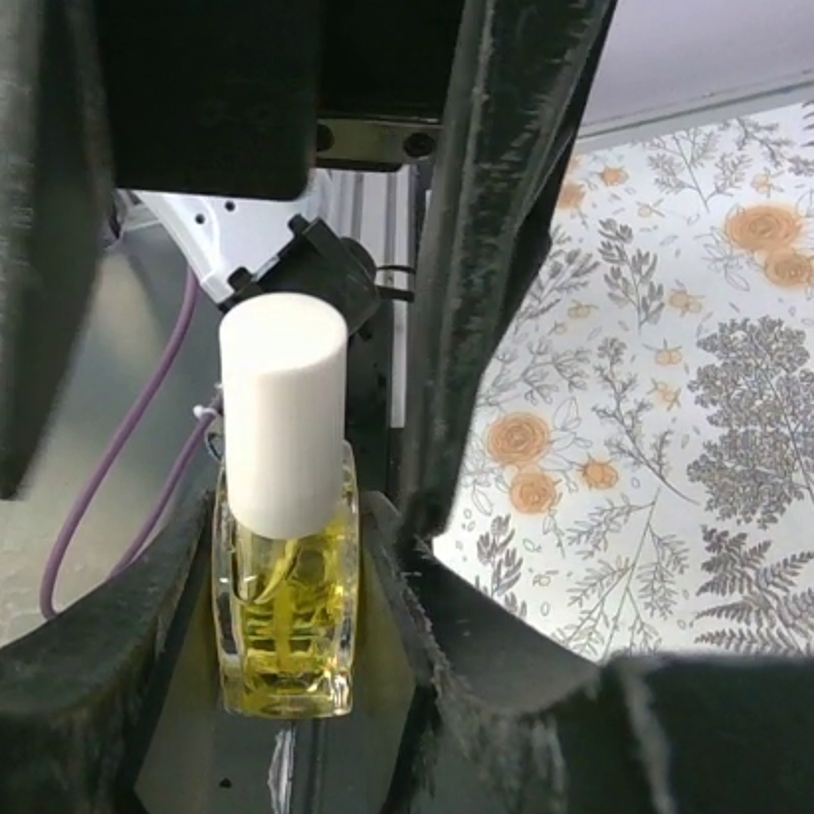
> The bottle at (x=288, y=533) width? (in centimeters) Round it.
2 cm.
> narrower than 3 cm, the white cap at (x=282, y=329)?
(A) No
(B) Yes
B
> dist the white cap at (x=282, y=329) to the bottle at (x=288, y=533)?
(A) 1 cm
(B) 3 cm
B
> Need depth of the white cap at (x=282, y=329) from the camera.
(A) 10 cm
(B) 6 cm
A
